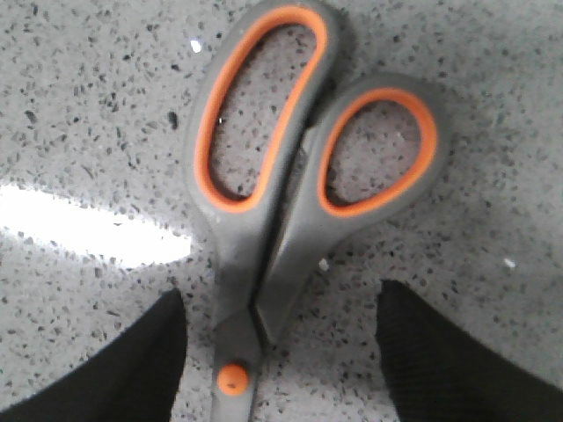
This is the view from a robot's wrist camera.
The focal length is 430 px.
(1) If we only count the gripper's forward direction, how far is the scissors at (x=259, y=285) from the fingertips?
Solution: Approximately 0.021 m.
